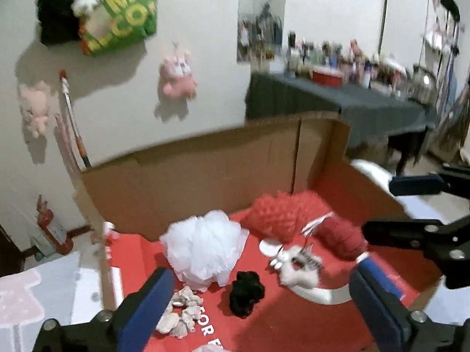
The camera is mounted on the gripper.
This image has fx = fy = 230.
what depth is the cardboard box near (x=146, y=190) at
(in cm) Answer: The camera is 24 centimetres from the cardboard box near (x=146, y=190).
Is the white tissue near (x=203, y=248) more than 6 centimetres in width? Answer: yes
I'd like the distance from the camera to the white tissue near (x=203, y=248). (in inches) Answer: About 9 inches from the camera.
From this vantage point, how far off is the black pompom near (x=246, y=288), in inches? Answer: Around 8 inches.
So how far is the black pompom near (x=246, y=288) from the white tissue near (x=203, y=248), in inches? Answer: The distance is about 2 inches.
